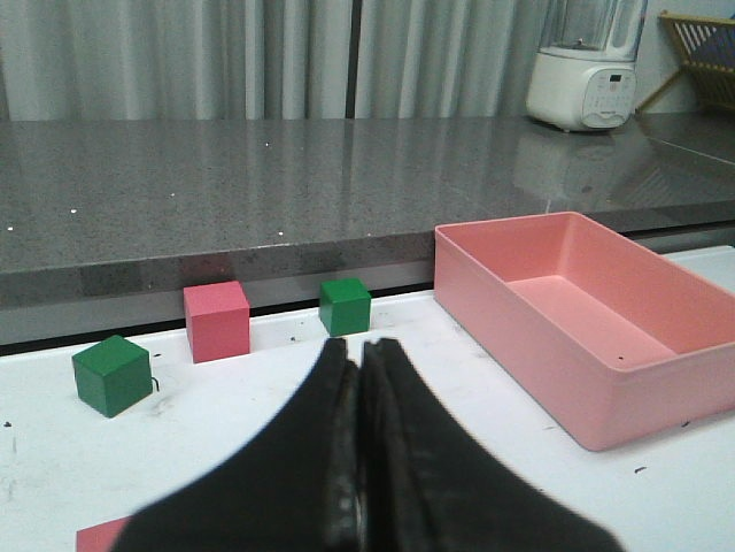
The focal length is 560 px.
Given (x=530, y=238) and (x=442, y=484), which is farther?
(x=530, y=238)

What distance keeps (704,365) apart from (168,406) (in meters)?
0.493

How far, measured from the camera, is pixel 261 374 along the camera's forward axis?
0.591 meters

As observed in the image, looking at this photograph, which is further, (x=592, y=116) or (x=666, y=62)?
(x=666, y=62)

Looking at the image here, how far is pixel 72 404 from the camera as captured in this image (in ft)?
1.741

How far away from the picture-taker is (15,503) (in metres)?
0.432

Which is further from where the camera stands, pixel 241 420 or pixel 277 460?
pixel 241 420

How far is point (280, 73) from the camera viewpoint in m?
1.181

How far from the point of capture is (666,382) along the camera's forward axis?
0.494 m

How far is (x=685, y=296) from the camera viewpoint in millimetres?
674

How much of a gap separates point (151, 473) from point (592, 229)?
0.625 metres

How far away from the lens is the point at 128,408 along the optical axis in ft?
1.739

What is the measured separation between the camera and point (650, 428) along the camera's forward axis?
0.523m

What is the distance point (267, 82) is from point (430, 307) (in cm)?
68.5

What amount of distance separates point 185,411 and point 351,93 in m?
0.890

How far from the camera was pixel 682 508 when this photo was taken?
471 millimetres

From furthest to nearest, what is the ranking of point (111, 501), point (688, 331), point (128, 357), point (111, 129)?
point (111, 129)
point (688, 331)
point (128, 357)
point (111, 501)

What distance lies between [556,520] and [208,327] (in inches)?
22.00

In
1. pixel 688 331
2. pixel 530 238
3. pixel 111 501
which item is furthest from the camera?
pixel 530 238

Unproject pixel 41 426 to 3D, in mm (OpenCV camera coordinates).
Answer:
(-289, 155, 503)

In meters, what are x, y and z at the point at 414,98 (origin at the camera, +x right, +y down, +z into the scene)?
(0.105, -0.351, 1.304)

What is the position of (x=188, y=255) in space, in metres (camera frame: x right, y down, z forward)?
(-0.197, 0.006, 0.618)

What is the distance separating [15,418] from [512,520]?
573 millimetres
